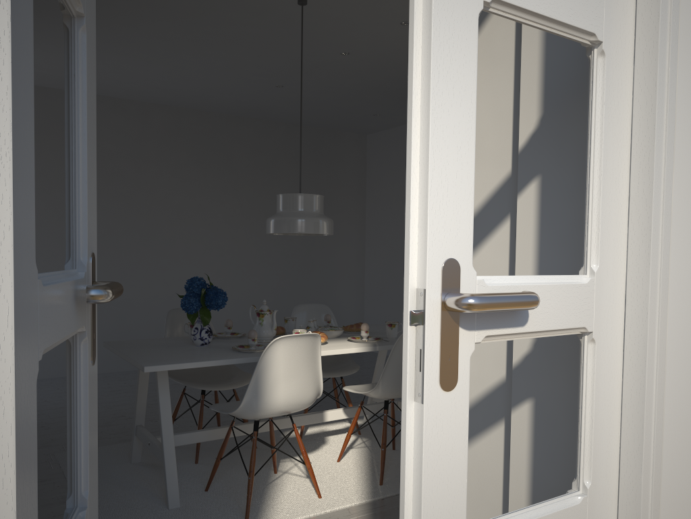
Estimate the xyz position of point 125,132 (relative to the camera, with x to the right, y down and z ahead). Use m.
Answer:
(-2.07, -1.42, 5.63)

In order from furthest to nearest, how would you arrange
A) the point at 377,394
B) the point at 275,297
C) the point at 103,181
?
the point at 275,297
the point at 103,181
the point at 377,394

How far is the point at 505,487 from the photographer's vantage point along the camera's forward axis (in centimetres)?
167

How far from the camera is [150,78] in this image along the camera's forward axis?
4933 mm

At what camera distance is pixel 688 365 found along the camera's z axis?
130 cm

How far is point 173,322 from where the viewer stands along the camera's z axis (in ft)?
11.7

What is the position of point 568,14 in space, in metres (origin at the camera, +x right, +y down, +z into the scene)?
(0.41, -0.50, 1.11)

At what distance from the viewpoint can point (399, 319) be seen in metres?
6.66

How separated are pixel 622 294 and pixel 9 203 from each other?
3.69 ft

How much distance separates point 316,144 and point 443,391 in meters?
6.06

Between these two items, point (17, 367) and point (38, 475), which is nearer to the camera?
point (17, 367)

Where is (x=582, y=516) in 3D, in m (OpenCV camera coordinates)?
(0.48, 0.47, 1.20)

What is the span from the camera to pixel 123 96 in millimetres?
5546

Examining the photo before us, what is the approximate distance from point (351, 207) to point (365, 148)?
0.73 m

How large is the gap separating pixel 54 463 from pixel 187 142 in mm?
3628

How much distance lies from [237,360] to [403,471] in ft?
6.04

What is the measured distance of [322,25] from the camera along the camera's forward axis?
147 inches

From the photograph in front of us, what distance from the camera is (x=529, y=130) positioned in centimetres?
153

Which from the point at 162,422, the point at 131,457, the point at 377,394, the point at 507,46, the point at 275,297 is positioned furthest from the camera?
the point at 275,297

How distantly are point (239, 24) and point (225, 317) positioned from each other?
10.7 ft

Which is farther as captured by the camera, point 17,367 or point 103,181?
point 103,181

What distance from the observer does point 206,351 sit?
290cm

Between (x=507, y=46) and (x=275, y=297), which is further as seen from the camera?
(x=275, y=297)
